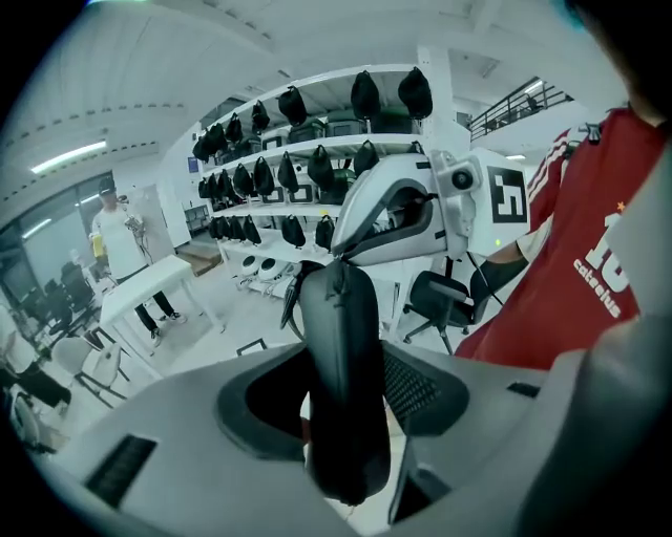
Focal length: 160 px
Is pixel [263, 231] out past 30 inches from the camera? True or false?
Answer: True
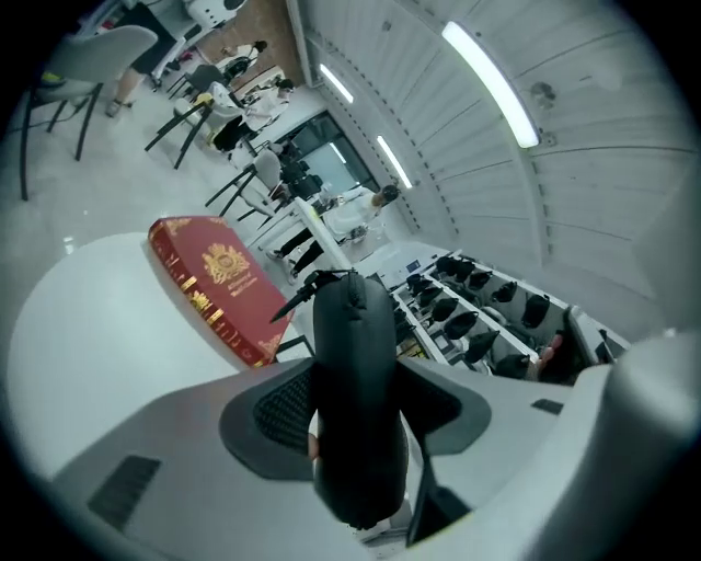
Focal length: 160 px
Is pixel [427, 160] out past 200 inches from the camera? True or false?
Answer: False
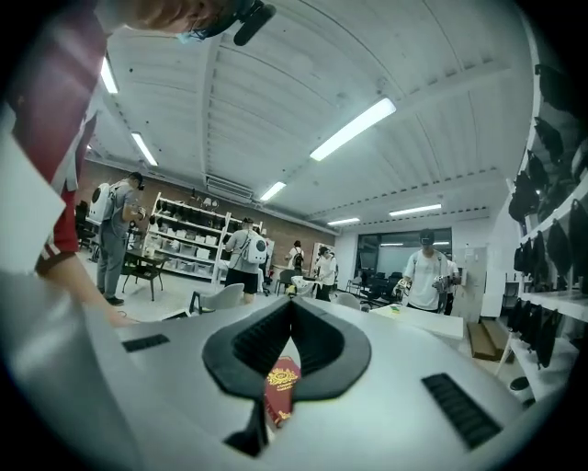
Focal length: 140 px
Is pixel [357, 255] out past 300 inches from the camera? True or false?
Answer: False
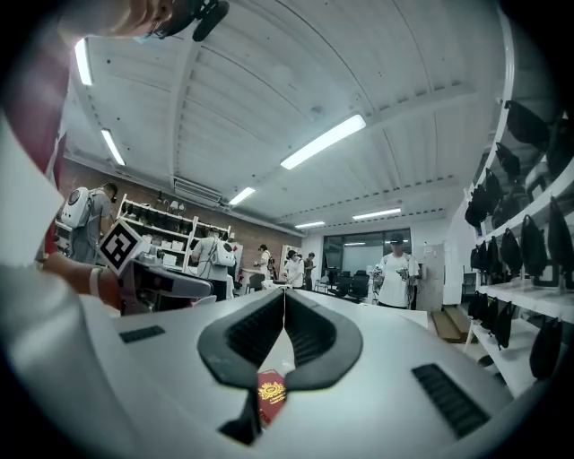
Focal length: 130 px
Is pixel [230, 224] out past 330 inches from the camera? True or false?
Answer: False
